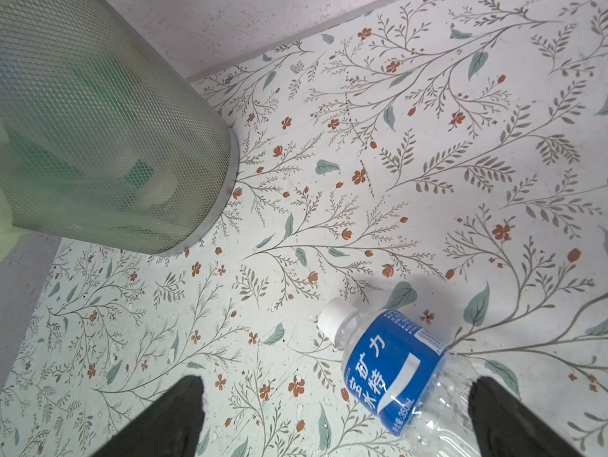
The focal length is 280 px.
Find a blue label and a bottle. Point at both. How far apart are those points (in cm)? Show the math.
Blue label: at (395, 357), depth ≈ 17.4 cm
Bottle: at (409, 383), depth ≈ 16.6 cm
Gap in the image plane ≈ 1.3 cm
Depth gap = 17.4 - 16.6 = 0.8 cm
Straight-line distance = √(gap in the image plane² + depth gap²) = √(1.3² + 0.8²) = 1.5 cm
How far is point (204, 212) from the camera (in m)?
0.358
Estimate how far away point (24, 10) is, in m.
0.200
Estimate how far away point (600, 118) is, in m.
0.224
